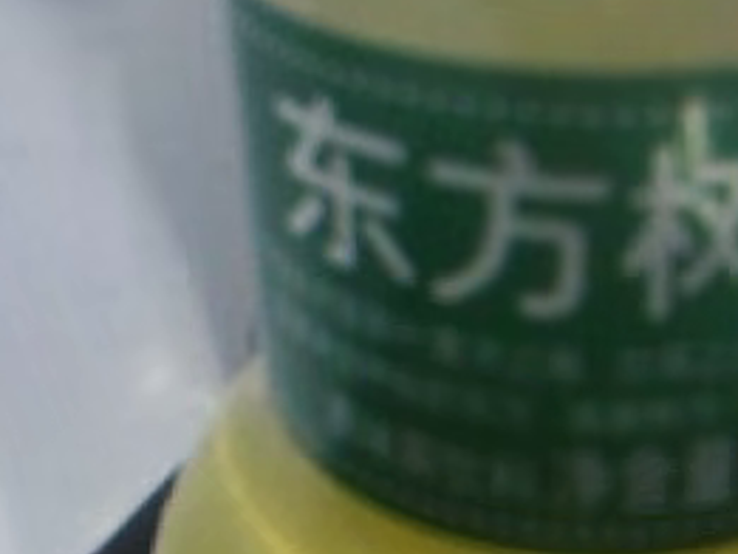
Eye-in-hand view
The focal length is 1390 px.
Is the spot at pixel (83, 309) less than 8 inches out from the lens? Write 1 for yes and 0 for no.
1
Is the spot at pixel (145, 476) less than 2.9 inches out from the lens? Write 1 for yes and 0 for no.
0
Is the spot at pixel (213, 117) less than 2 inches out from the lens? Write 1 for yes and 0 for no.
0
